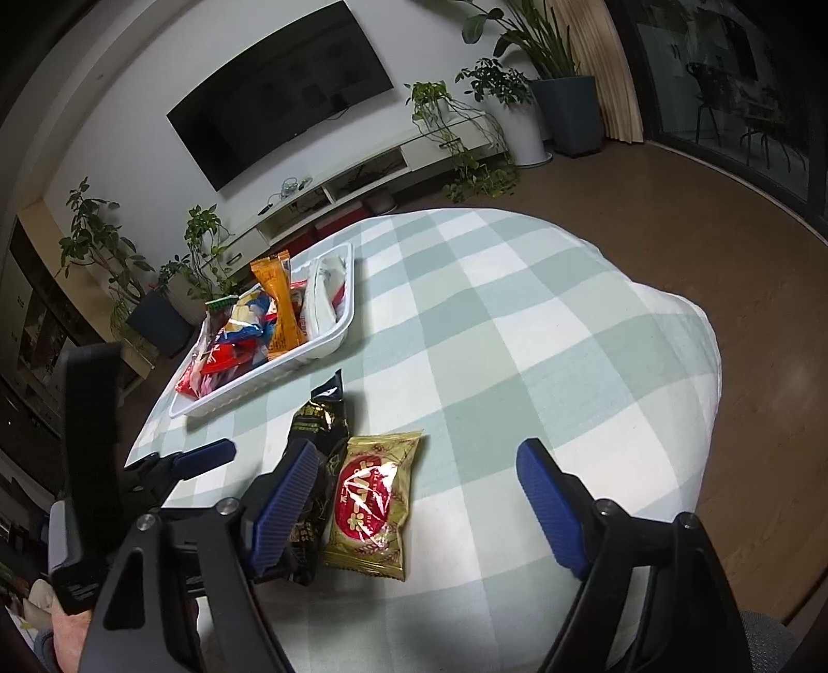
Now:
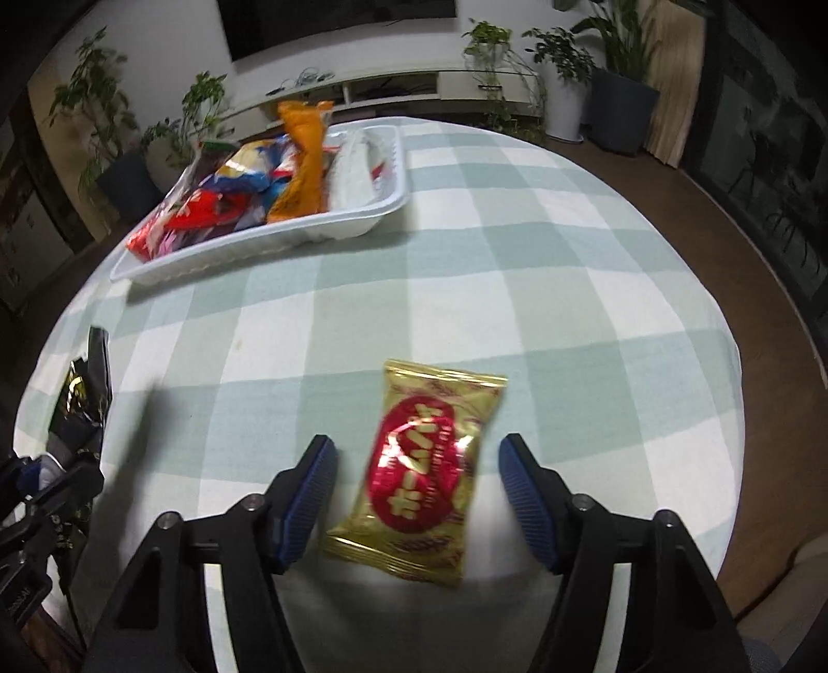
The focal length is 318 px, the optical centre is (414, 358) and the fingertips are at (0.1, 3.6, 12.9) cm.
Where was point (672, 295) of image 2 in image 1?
[581, 306]
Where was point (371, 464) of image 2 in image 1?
[336, 502]
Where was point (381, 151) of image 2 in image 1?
[338, 274]
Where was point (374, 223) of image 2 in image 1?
[340, 340]
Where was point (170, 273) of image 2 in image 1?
[215, 405]
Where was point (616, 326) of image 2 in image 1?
[518, 361]
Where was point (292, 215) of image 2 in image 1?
[283, 351]
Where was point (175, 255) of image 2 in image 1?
[214, 393]
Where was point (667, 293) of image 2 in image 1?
[576, 306]
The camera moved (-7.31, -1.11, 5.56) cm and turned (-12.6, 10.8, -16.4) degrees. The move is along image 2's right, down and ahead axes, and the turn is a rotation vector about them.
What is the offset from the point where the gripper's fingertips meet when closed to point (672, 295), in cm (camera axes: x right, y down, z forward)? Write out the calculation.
Same point in image 1: (581, 306)
Lens distortion: too large to triangulate
Depth ≈ 15.4 cm
Right of the camera ≈ 16.8 cm
Down from the camera ≈ -4.1 cm
From the fingertips = (right, down, depth) - fingertips = (16.8, -4.1, 15.4) - (0.1, 3.6, 12.9) = (16.7, -7.7, 2.5) cm
Is that point where the fingertips would close? no
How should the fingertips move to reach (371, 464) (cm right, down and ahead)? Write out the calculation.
Same point in image 1: (336, 502)
Lens distortion: too large to triangulate
Depth ≈ 10.2 cm
Right of the camera = (x - centre x) × depth / focal length = (371 - 414) × 10.2 / 318 = -1.4 cm
Down from the camera = (y - centre y) × depth / focal length = (464 - 358) × 10.2 / 318 = 3.4 cm
From the fingertips = (right, down, depth) - fingertips = (-1.4, 3.4, 10.2) - (0.1, 3.6, 12.9) = (-1.5, -0.2, -2.7) cm
Is that point where the fingertips would close? maybe
